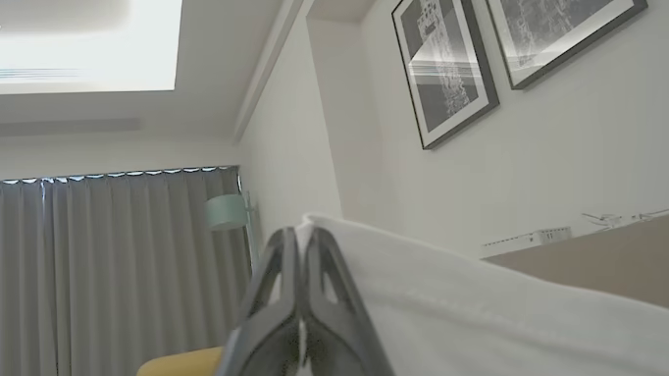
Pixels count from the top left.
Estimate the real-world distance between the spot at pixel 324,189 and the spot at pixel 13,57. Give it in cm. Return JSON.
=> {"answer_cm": 212.4}
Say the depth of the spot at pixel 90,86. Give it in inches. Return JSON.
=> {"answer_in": 116.3}
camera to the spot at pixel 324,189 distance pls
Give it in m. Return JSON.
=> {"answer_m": 2.298}
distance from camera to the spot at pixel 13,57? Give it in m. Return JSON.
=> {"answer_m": 2.769}
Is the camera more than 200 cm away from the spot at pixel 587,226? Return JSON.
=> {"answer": false}
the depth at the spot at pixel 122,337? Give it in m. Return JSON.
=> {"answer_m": 3.412}
